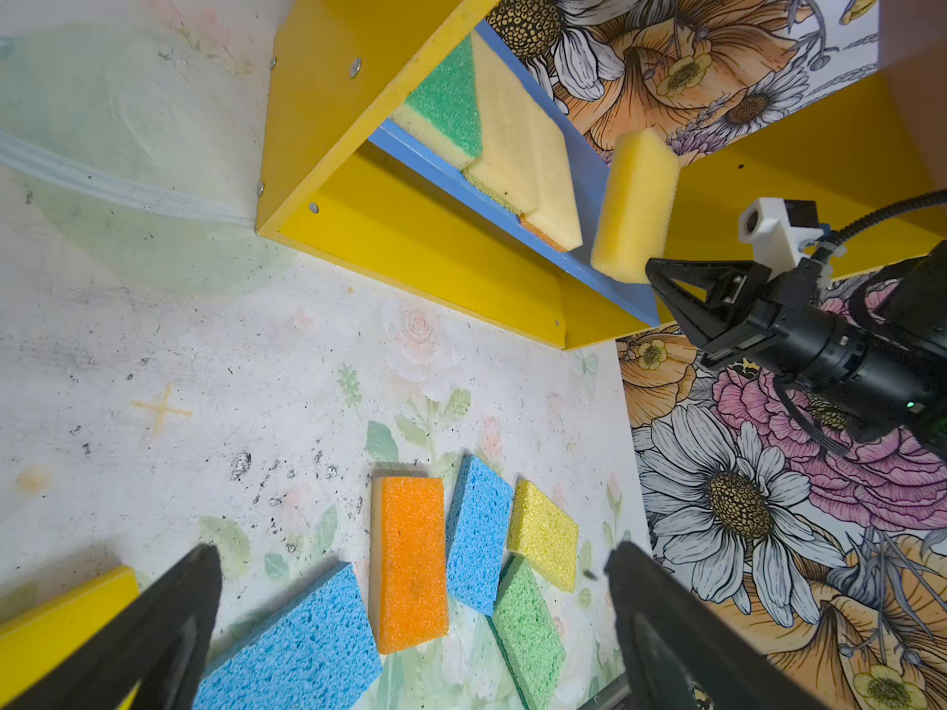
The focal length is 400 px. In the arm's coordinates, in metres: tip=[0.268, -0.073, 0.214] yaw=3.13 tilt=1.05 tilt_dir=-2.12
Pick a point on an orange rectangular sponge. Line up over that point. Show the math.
Orange rectangular sponge: pixel (409, 521)
Where the gripper would land: (179, 537)
Gap right in the picture ≈ 0.165 m
Gap up in the picture ≈ 0.005 m
Picture right, in the arm's axes = (cos(yaw), sin(yaw)) = (cos(3.13), sin(3.13)) = (-1.000, 0.012)
Picture up, in the arm's axes = (-sin(yaw), cos(yaw)) = (-0.012, -1.000)
Move = gap right × picture right + gap up × picture up = 0.165 × (-1.000, 0.012) + 0.005 × (-0.012, -1.000) = (-0.165, -0.003) m
New position = tip + move = (0.268, -0.073) + (-0.165, -0.003) = (0.103, -0.076) m
Distance to move = √((-0.165)² + (-0.003)²) = 0.165 m
Already lined up (within 0.02 m)? 0.165 ≥ 0.02, so no
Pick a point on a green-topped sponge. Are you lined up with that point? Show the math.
Green-topped sponge: pixel (437, 114)
Where the gripper would land: (179, 537)
Gap right in the picture ≈ 0.053 m
Gap up in the picture ≈ 0.213 m
Picture right, in the arm's axes = (cos(yaw), sin(yaw)) = (cos(3.13), sin(3.13)) = (-1.000, 0.012)
Picture up, in the arm's axes = (-sin(yaw), cos(yaw)) = (-0.012, -1.000)
Move = gap right × picture right + gap up × picture up = 0.053 × (-1.000, 0.012) + 0.213 × (-0.012, -1.000) = (-0.056, -0.212) m
New position = tip + move = (0.268, -0.073) + (-0.056, -0.212) = (0.212, -0.285) m
Distance to move = √((-0.056)² + (-0.212)²) = 0.219 m
Lined up (within 0.02 m)? 0.219 ≥ 0.02, so no
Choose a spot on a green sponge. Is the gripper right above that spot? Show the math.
Green sponge: pixel (531, 649)
Where the gripper would land: (179, 537)
Gap right in the picture ≈ 0.334 m
Gap up in the picture ≈ -0.109 m
Picture right, in the arm's axes = (cos(yaw), sin(yaw)) = (cos(3.13), sin(3.13)) = (-1.000, 0.012)
Picture up, in the arm's axes = (-sin(yaw), cos(yaw)) = (-0.012, -1.000)
Move = gap right × picture right + gap up × picture up = 0.334 × (-1.000, 0.012) + (-0.109) × (-0.012, -1.000) = (-0.333, 0.113) m
New position = tip + move = (0.268, -0.073) + (-0.333, 0.113) = (-0.065, 0.040) m
Distance to move = √((-0.333)² + 0.113²) = 0.352 m
Lined up (within 0.02 m)? 0.352 ≥ 0.02, so no
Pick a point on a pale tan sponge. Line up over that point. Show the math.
Pale tan sponge: pixel (630, 242)
Where the gripper would land: (179, 537)
Gap right in the picture ≈ 0.253 m
Gap up in the picture ≈ 0.207 m
Picture right, in the arm's axes = (cos(yaw), sin(yaw)) = (cos(3.13), sin(3.13)) = (-1.000, 0.012)
Picture up, in the arm's axes = (-sin(yaw), cos(yaw)) = (-0.012, -1.000)
Move = gap right × picture right + gap up × picture up = 0.253 × (-1.000, 0.012) + 0.207 × (-0.012, -1.000) = (-0.255, -0.204) m
New position = tip + move = (0.268, -0.073) + (-0.255, -0.204) = (0.013, -0.277) m
Distance to move = √((-0.255)² + (-0.204)²) = 0.327 m
Already lined up (within 0.02 m)? 0.327 ≥ 0.02, so no
